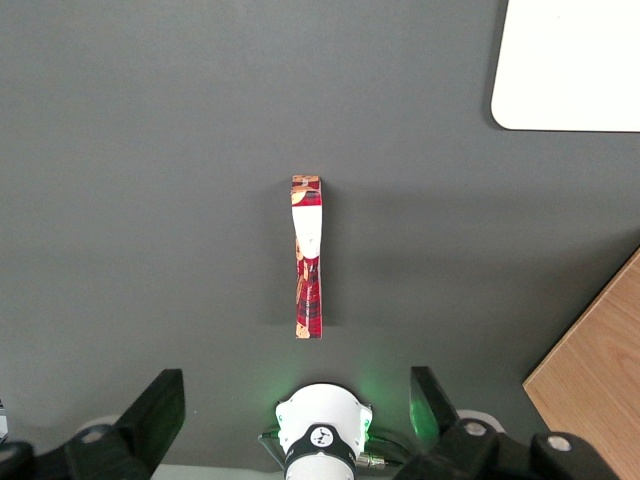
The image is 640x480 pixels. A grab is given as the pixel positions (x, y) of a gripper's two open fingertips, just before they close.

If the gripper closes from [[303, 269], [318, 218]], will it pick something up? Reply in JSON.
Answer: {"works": false, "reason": "too_narrow"}

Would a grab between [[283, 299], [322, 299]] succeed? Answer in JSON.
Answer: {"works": false, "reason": "off_balance"}

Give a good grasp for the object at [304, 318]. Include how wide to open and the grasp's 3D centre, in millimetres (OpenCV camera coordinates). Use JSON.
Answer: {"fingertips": [[293, 263], [326, 262]], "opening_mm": 49, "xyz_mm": [-19, 26, 564]}

